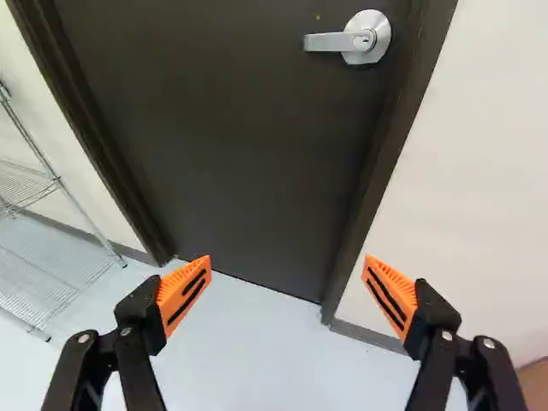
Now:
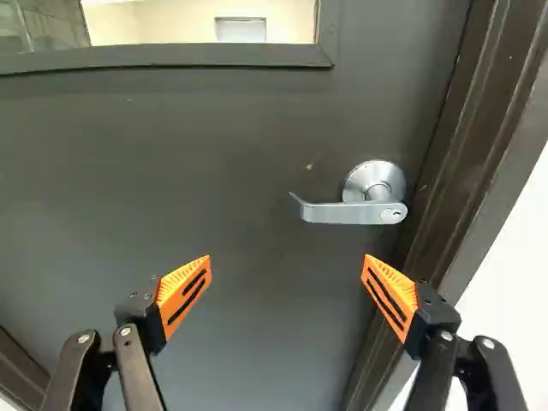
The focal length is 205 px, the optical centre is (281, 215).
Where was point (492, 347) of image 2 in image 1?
on the gripper
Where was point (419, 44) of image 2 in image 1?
out of view
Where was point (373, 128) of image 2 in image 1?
out of view
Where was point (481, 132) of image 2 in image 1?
out of view
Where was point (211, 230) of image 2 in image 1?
[247, 72]
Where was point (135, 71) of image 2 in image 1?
out of view
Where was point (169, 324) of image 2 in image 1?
on the gripper
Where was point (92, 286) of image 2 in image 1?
[172, 121]
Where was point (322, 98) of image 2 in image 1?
out of view
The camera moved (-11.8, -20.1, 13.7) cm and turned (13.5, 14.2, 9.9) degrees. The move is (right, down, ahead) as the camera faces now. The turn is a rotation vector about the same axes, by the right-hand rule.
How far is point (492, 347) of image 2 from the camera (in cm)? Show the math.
Same point in image 1: it moves with the camera, so can't triangulate
Depth by eye ≈ 9.4 cm
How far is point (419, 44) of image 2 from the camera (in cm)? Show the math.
Same point in image 1: out of view, so can't triangulate
Depth by eye ≈ 21.6 cm
